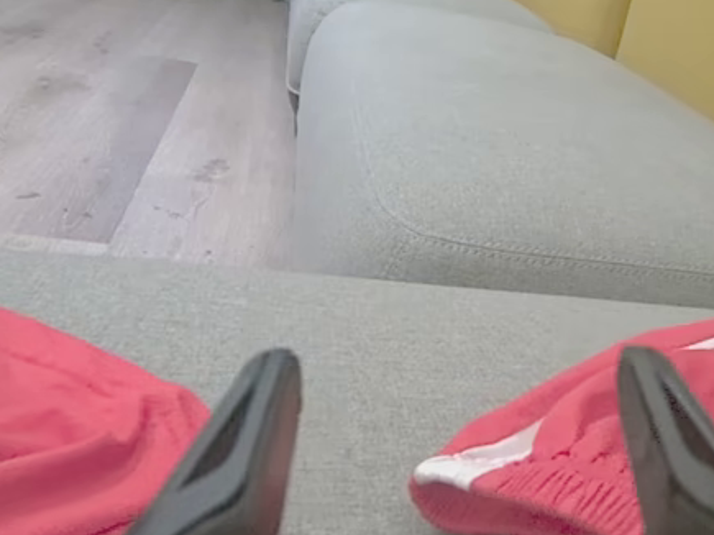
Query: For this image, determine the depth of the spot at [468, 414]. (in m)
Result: about 0.291 m
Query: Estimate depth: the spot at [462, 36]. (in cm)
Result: about 120.3 cm
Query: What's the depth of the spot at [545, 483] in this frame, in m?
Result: about 0.189 m
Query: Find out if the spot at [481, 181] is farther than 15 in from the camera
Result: yes
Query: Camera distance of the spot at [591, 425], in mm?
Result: about 216 mm
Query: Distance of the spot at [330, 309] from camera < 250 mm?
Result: no
